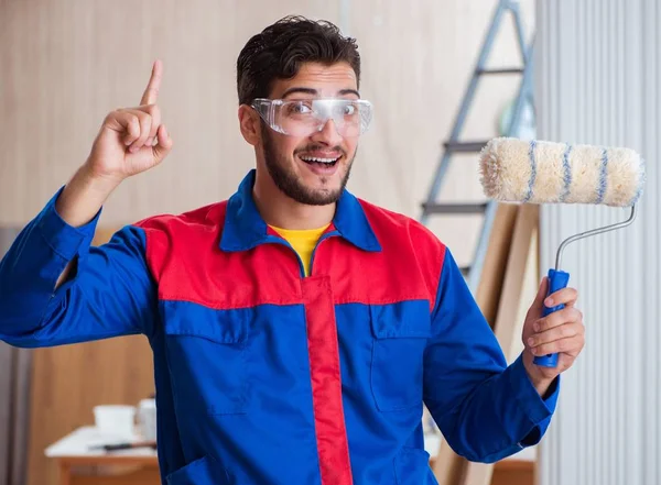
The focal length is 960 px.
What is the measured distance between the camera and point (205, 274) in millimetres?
1854

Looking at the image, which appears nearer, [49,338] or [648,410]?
[49,338]

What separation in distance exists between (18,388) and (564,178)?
14.8ft

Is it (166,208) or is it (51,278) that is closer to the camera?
(51,278)

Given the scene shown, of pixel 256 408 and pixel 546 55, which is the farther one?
pixel 546 55

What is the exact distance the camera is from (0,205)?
5.90 metres

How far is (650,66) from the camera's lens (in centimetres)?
253

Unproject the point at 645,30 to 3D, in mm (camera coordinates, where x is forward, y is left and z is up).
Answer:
(2539, -829, 561)

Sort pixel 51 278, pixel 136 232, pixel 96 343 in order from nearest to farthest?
1. pixel 51 278
2. pixel 136 232
3. pixel 96 343

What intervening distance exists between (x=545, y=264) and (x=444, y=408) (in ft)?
2.55

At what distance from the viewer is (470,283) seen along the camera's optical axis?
4020 millimetres

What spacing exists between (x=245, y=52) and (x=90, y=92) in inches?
159

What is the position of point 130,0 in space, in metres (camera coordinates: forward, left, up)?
(5.90, 1.23, 1.49)

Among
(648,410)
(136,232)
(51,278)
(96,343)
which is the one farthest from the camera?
(96,343)

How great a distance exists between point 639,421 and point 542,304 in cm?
102

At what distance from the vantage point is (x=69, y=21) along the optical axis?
590 cm

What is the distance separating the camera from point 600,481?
2535mm

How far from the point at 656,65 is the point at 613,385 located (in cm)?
85

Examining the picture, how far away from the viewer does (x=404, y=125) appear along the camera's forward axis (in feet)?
19.1

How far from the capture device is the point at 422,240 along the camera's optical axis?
1.96m

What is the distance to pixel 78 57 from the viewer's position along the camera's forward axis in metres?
5.89

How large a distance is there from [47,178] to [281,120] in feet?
14.1

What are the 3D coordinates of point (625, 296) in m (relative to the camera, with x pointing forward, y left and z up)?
(2.54, -0.78, -0.14)
